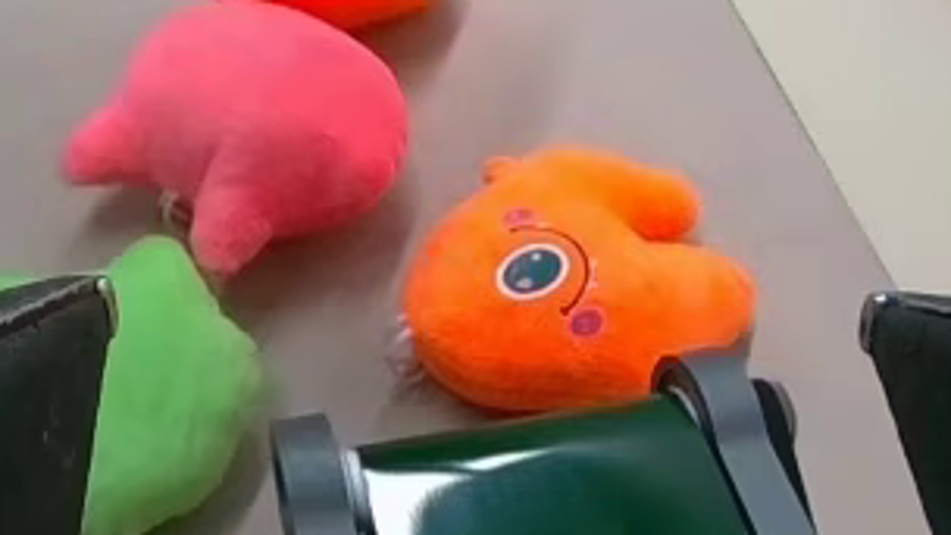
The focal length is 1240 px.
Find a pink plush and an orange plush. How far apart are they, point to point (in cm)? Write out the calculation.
Pink plush: pixel (251, 114), depth ≈ 35.6 cm
Orange plush: pixel (552, 289), depth ≈ 33.0 cm
Offset across the image ≈ 9.7 cm
Depth offset = 35.6 - 33.0 = 2.6 cm
Straight-line distance = sqrt(offset across the image^2 + depth offset^2) = sqrt(9.7^2 + 2.6^2) = 10.0 cm
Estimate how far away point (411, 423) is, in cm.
34.5
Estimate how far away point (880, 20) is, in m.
0.484
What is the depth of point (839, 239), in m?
0.408
